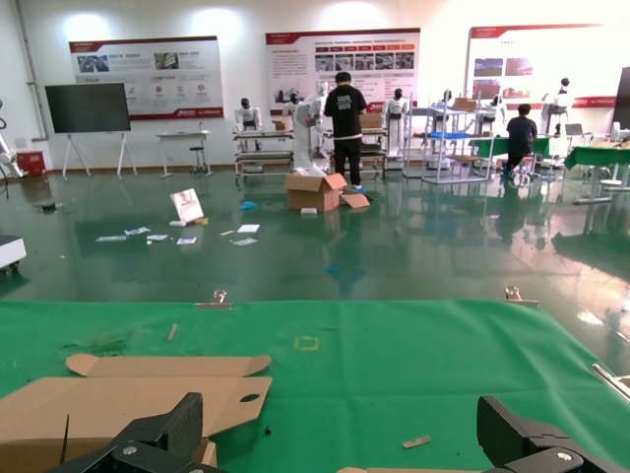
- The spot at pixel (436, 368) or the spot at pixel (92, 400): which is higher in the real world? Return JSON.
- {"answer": "spot at pixel (92, 400)"}
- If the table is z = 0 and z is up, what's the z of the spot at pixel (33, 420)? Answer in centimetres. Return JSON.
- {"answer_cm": 3.7}
